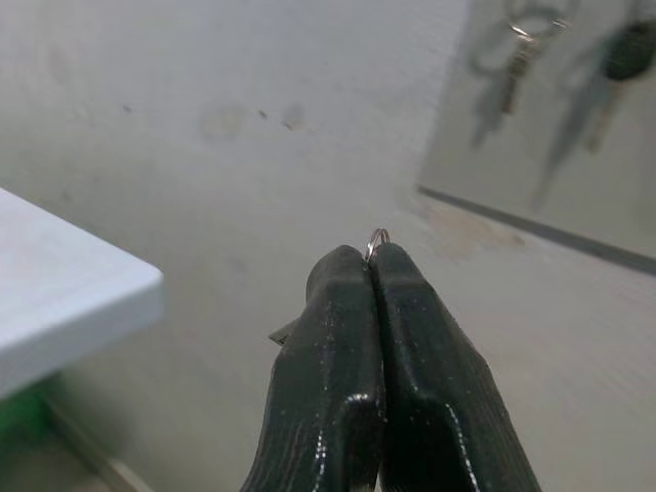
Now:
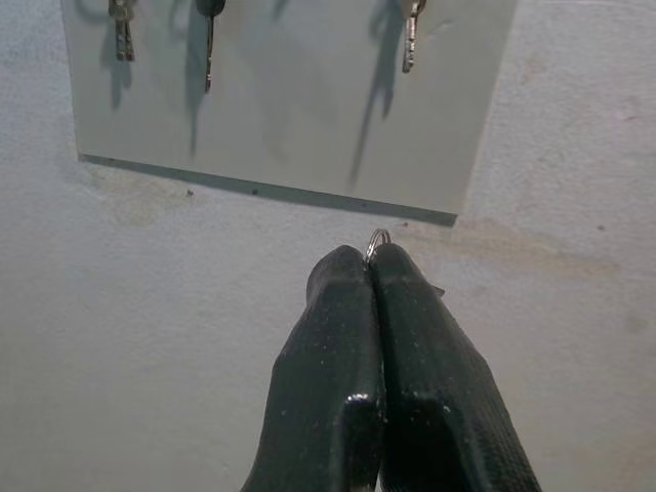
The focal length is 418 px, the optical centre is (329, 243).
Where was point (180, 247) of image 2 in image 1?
[488, 287]
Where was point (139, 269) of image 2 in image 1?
hidden
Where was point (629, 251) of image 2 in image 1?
out of view
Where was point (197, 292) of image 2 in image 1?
[490, 334]
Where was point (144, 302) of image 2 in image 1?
hidden
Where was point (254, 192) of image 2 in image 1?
[596, 252]
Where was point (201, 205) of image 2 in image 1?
[527, 253]
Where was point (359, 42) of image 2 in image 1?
out of view
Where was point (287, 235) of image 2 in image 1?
[621, 303]
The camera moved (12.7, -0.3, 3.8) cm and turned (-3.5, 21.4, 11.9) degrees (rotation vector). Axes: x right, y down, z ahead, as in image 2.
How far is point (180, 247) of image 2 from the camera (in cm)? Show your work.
Same point in image 1: (488, 287)
Lens distortion: small
Corrected for the turn = (488, 287) rotated by (3.5, -21.4, -11.9) degrees = (328, 243)
Disparity in x = 328 - 180 = 148 px
Pixels from centre = 328 - 329 = -1 px
Depth = (focal length * move right - pixels from centre * move ahead) / disparity = (418 * 12.7 - (-1) * 3.8) / 148 = (5308.6 - (-3.8)) / 148 = 5312.4 / 148 = 35.9 cm
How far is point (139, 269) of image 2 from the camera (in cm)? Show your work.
Same point in image 1: hidden, so can't triangulate
Estimated depth ~ 37.1 cm
